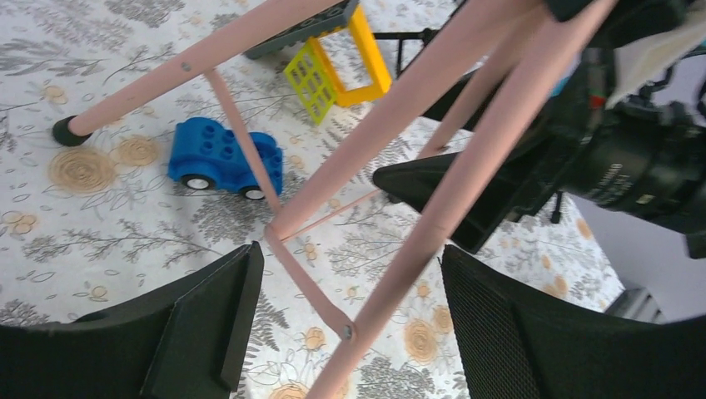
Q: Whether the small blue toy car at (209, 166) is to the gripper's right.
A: No
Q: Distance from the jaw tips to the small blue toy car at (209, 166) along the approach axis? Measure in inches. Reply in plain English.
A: The axial distance from the jaws to the small blue toy car at (209, 166) is 4.9 inches.
